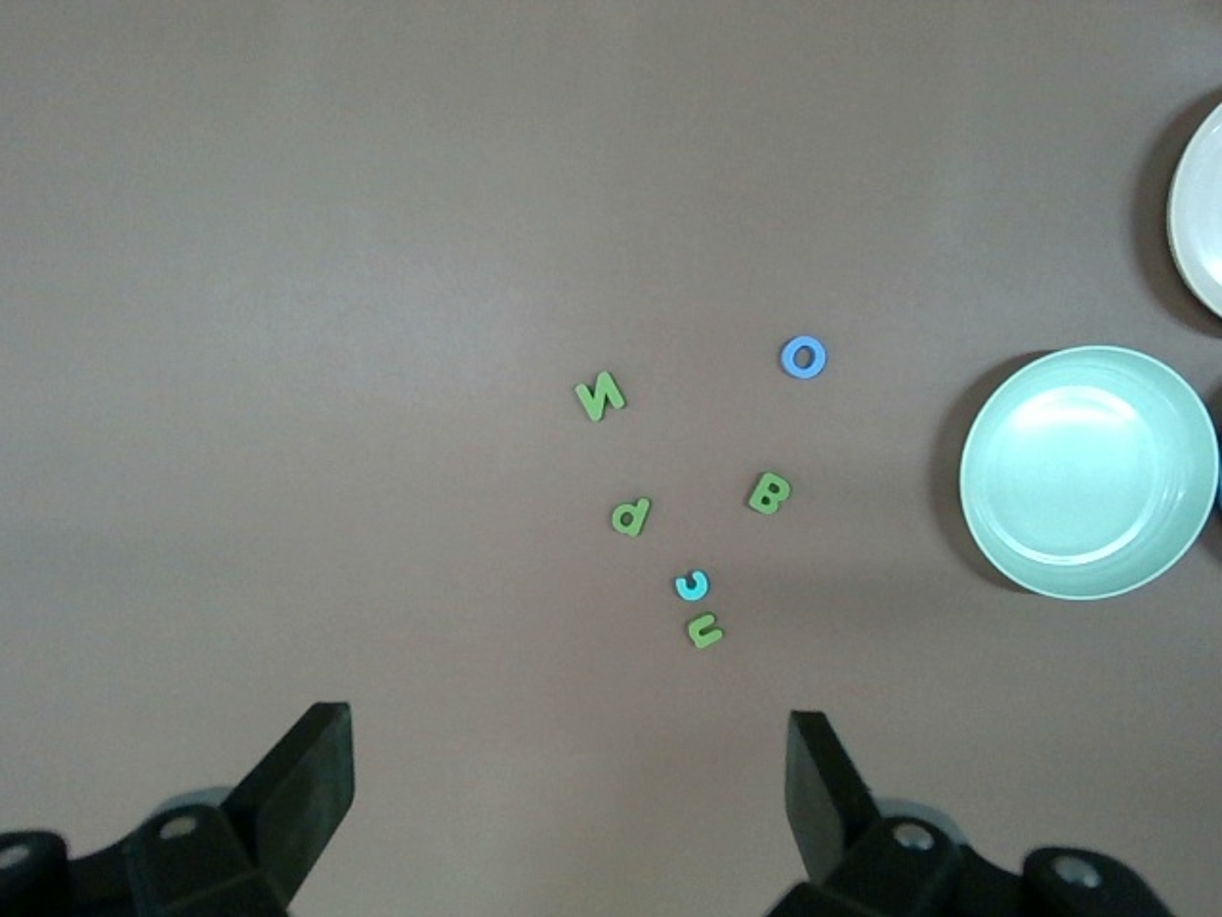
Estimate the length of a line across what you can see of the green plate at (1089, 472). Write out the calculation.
Actual size: about 19.8 cm
Edge pixels: (1089, 346), (1089, 598)
Size in the image = 598 - 346 = 252 px
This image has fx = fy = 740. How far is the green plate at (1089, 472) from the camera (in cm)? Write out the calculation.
Depth = focal length * actual size / size in the image = 740 * 19.8 / 252 = 58.1 cm
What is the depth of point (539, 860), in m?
0.64
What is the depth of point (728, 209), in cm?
57.8
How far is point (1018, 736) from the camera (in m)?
0.62
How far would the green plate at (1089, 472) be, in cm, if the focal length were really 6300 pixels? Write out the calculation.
Depth = focal length * actual size / size in the image = 6300 * 19.8 / 252 = 495.0 cm
